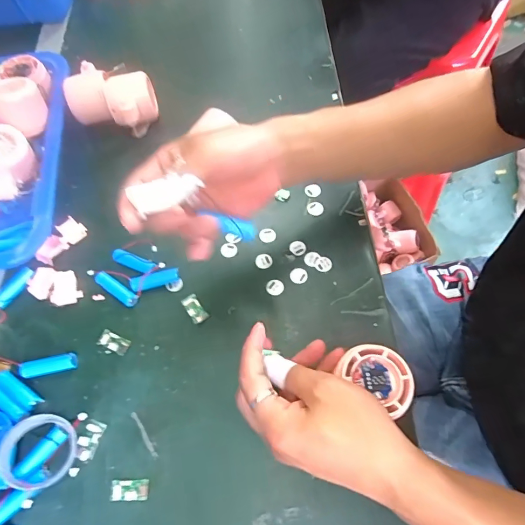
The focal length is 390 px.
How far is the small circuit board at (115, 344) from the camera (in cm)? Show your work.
Endpoints: (99, 337), (127, 350)
Real size: about 3.0 cm
Size in the image = sqrt((127 - 99)^2 + (350 - 337)^2) = 31 px
Depth = focal length * real size / size in the image = 390 * 3.0 / 31 = 37.7 cm
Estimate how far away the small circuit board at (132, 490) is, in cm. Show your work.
Endpoints: (110, 491), (149, 489)
Real size: about 3.2 cm
Size in the image = sqrt((149 - 110)^2 + (491 - 489)^2) = 39 px
Depth = focal length * real size / size in the image = 390 * 3.2 / 39 = 32.0 cm
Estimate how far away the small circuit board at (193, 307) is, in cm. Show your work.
Endpoints: (186, 297), (203, 322)
Real size: about 3.0 cm
Size in the image = sqrt((203 - 186)^2 + (322 - 297)^2) = 30 px
Depth = focal length * real size / size in the image = 390 * 3.0 / 30 = 39.0 cm
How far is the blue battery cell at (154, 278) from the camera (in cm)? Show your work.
Endpoints: (129, 286), (179, 273)
Real size: about 5.3 cm
Size in the image = sqrt((179 - 129)^2 + (286 - 273)^2) = 52 px
Depth = focal length * real size / size in the image = 390 * 5.3 / 52 = 39.8 cm
